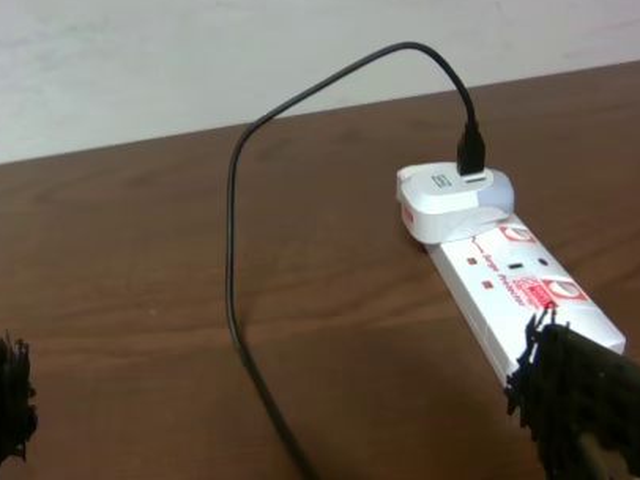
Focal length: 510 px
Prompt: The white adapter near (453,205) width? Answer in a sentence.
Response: I'd estimate 76 millimetres.

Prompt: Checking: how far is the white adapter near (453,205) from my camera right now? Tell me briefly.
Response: Roughly 341 millimetres.

